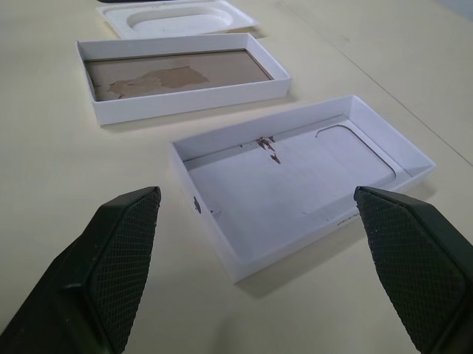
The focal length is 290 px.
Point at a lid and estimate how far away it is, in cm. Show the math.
Pixel: (188, 18)
Endpoints: (108, 22), (245, 14)
Apparent size = sqrt((245 - 108)**2 + (22 - 14)**2) = 137 px
Real size ~ 16.6 cm
Distance = focal length * real size / apparent size = 290 * 16.6 / 137 = 35.1 cm
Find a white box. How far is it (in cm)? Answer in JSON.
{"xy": [270, 195], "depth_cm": 19.2}
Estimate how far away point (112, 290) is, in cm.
6.4
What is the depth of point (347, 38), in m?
0.370
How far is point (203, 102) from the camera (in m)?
0.242
